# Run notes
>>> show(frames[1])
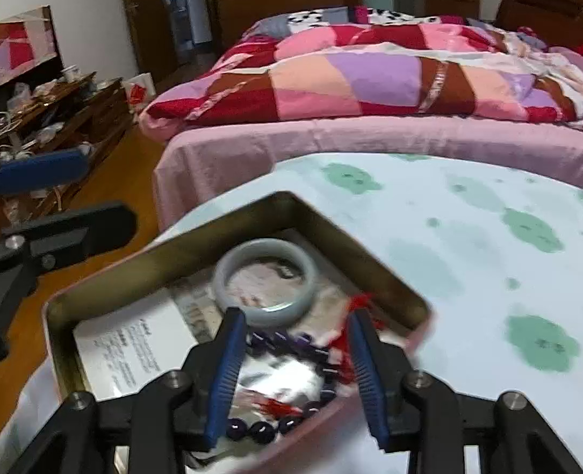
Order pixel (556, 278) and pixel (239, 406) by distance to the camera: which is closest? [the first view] pixel (239, 406)
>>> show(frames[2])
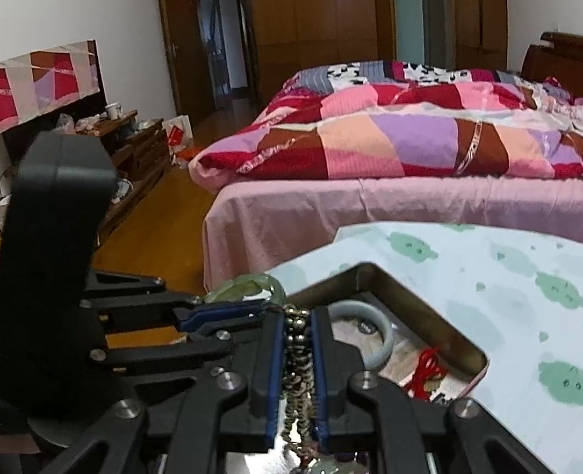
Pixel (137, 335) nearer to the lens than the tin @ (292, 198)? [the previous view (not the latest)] yes
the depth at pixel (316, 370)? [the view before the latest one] approx. 187 millimetres
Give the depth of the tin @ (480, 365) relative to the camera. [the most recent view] approx. 202 millimetres
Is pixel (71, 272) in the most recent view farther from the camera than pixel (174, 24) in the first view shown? no
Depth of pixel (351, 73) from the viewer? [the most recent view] approx. 1777 millimetres
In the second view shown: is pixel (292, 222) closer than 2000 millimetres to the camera yes
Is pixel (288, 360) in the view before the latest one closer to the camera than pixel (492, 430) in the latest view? no
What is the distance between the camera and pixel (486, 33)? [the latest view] approx. 2434 millimetres
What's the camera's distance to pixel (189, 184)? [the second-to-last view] approx. 848 millimetres
